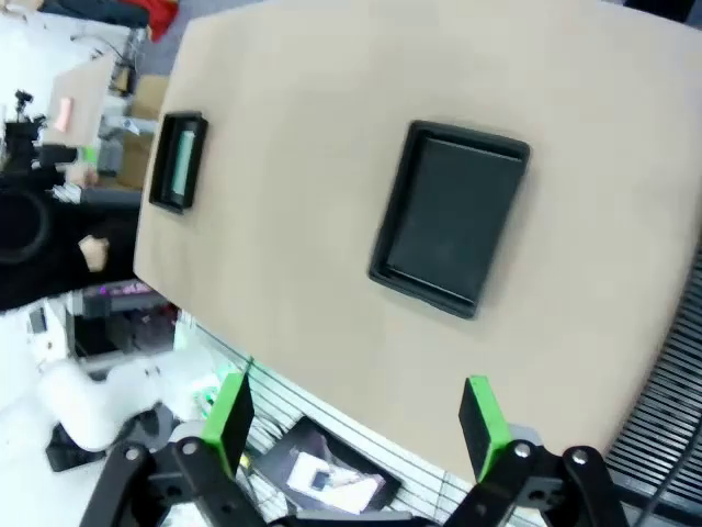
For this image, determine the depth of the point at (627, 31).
Approximately 29.3 cm
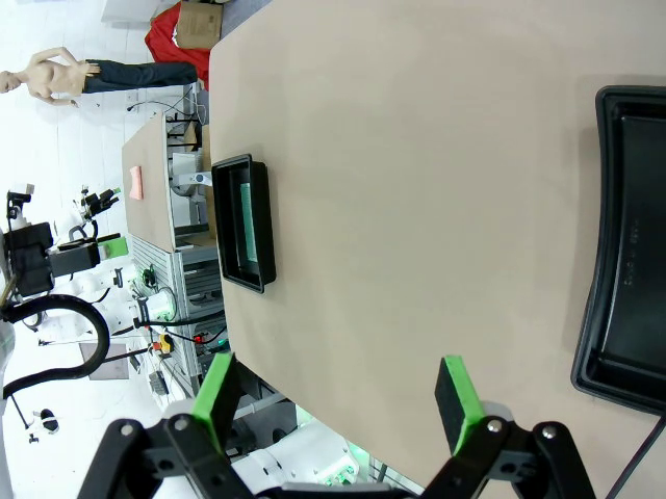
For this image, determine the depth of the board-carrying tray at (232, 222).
Approximately 58.2 cm
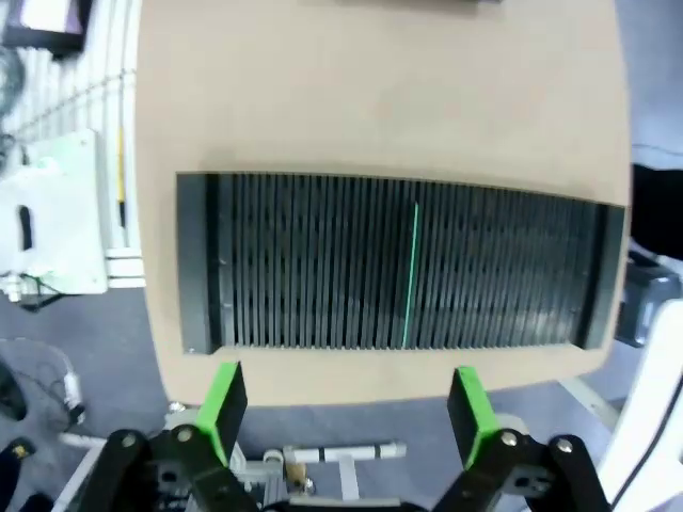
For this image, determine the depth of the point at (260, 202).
Approximately 35.2 cm
